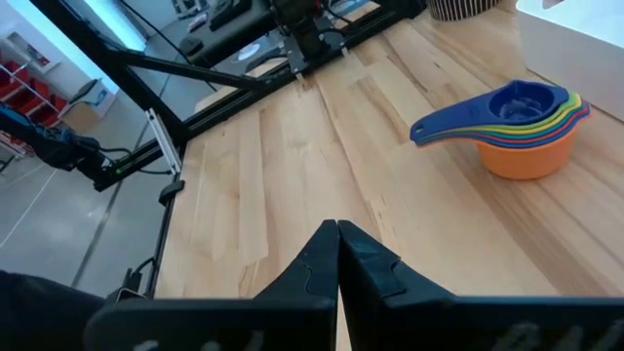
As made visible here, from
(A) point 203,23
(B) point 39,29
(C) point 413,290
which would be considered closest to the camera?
(C) point 413,290

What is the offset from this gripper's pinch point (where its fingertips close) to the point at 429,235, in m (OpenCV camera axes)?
(0.111, 0.040, 0.212)

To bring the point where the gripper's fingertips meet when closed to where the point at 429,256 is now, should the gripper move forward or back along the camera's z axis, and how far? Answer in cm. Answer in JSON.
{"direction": "forward", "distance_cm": 19.8}

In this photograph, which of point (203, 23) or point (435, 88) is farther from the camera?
point (203, 23)

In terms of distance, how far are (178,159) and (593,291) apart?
2.225 ft

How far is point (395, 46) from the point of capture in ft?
1.93

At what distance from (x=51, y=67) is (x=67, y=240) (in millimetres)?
2804

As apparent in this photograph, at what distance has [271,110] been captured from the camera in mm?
649

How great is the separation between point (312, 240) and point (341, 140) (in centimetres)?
40.5

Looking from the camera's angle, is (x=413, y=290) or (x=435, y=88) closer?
(x=413, y=290)

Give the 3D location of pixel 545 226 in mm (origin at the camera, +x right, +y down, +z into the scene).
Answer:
(207, 43, 276)

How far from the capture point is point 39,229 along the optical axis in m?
2.96

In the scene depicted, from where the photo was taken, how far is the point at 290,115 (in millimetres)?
604

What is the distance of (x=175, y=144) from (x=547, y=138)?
685 millimetres

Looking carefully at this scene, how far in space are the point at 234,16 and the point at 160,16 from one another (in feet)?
13.54

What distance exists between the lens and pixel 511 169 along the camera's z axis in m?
0.30

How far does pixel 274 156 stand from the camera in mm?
541

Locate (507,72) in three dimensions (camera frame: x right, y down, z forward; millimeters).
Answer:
(262, -140, 416)

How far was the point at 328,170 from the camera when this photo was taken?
455 mm

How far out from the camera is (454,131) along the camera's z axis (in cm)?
30.5

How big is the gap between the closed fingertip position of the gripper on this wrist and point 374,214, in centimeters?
26.8

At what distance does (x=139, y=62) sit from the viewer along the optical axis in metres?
0.62

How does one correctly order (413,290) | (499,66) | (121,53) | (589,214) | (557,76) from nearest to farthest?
(413,290) → (589,214) → (557,76) → (499,66) → (121,53)

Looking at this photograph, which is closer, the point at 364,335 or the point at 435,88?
the point at 364,335

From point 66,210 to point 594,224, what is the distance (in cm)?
370.6

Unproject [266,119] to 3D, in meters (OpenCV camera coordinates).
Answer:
(-0.086, -0.117, 0.634)

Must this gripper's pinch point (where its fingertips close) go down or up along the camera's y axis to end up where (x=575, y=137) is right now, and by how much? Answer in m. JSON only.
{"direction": "up", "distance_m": 0.059}
